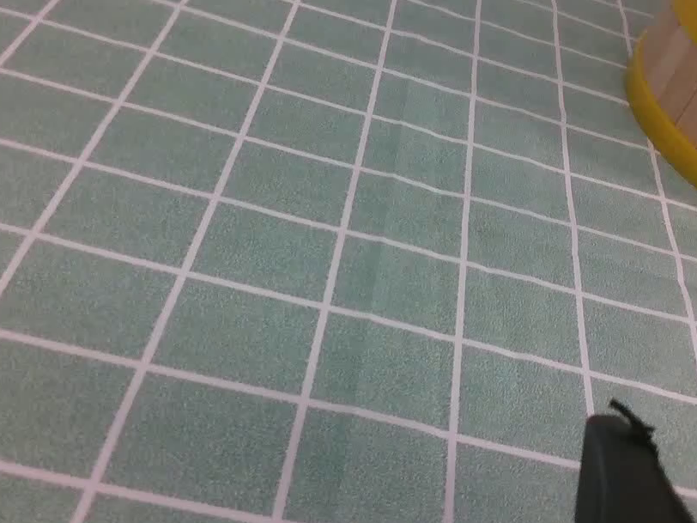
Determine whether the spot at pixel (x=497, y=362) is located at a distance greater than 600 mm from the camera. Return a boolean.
False
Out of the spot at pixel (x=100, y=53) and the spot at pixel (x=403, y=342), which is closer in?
The spot at pixel (x=403, y=342).
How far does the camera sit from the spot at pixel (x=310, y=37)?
About 378 mm.
